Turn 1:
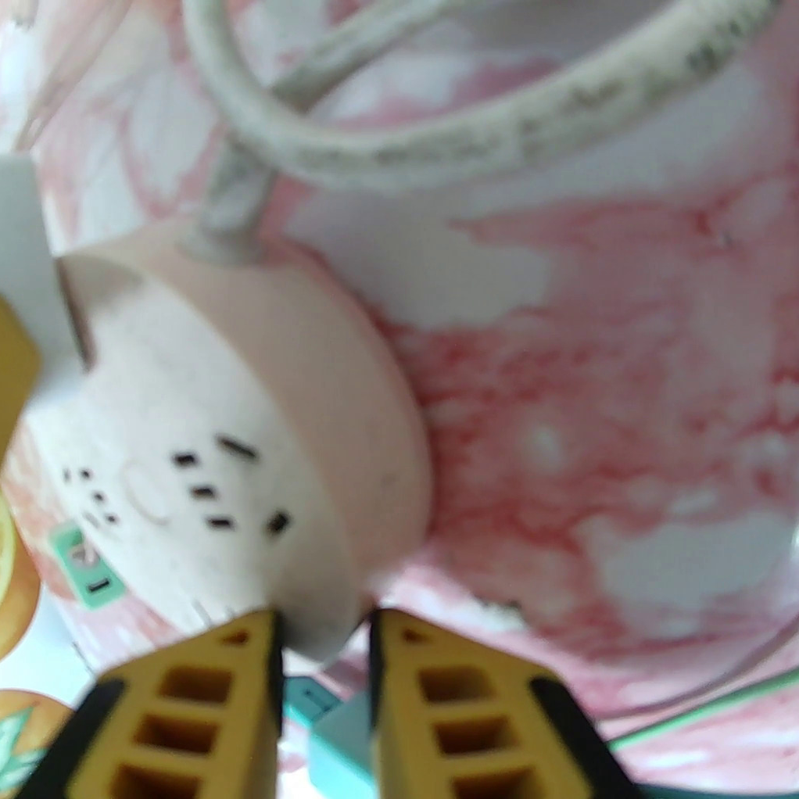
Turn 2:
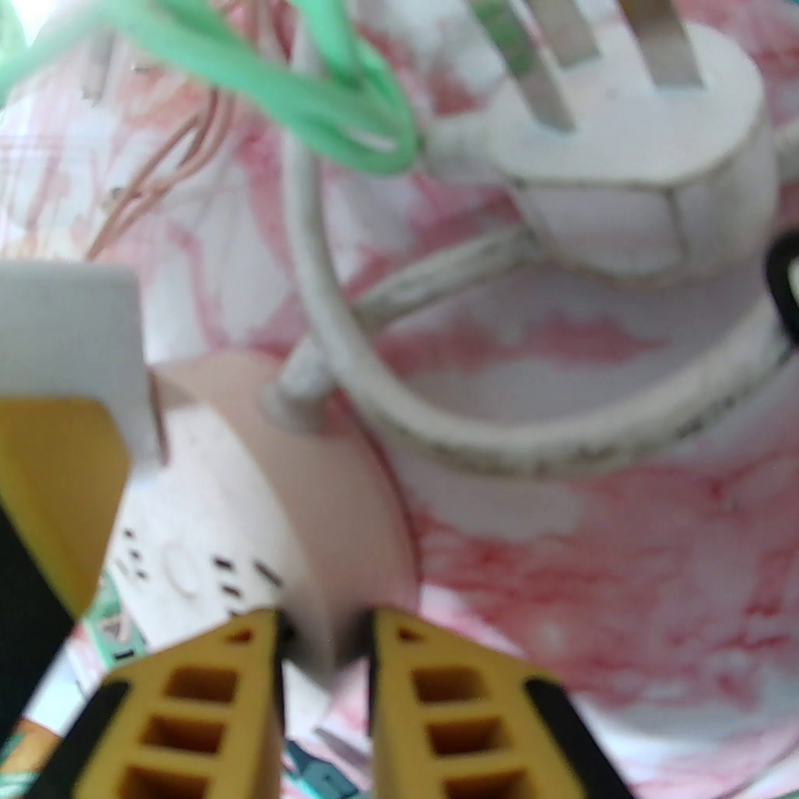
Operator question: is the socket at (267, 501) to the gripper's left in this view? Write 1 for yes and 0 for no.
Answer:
1
